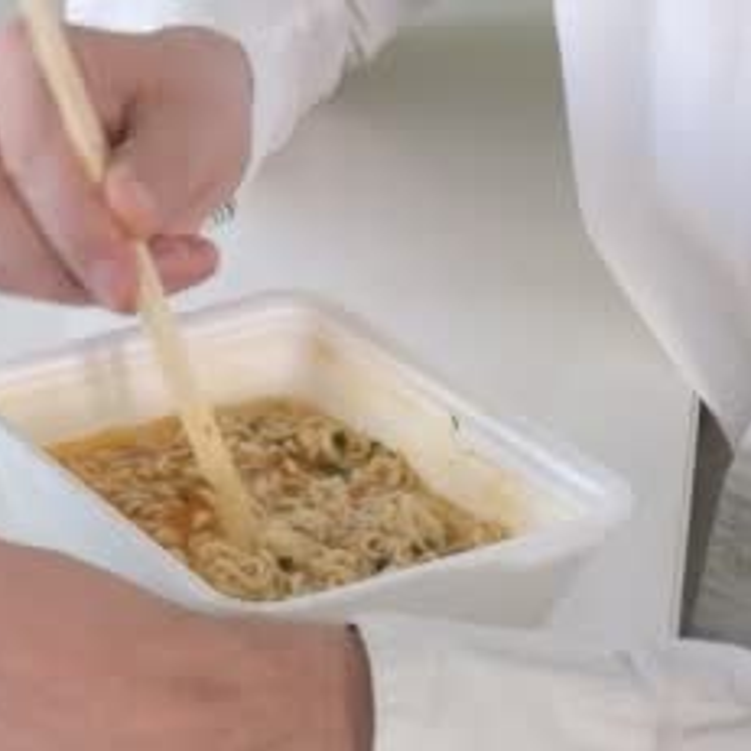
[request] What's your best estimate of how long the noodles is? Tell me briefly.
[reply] Based on the photo, the length of the noodles is estimated at 13.9 cm.
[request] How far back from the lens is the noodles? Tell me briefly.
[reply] The camera is separated from the noodles by 111.2 cm.
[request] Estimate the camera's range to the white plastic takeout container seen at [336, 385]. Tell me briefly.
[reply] The depth of the white plastic takeout container seen at [336, 385] is 115.5 cm.
